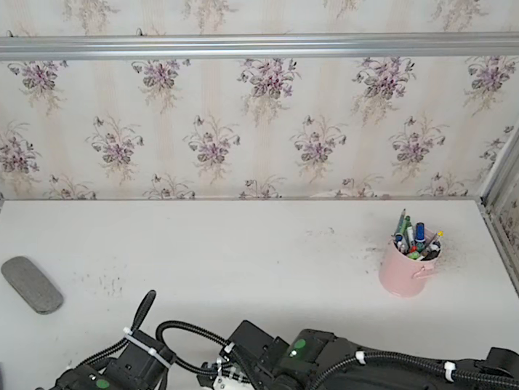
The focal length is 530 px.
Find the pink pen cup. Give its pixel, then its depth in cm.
(406, 263), 98.3 cm
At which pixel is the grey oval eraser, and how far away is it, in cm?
(20, 273), 105.0 cm
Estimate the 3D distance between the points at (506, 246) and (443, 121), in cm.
32.8
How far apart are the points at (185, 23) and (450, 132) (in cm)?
60.3
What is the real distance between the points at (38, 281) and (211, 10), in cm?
60.3
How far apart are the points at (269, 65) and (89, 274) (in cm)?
54.6
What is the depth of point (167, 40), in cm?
97.0
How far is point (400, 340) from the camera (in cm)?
96.8
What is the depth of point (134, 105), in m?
1.076
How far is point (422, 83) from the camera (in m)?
1.063
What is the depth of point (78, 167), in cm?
118.2
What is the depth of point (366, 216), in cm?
120.7
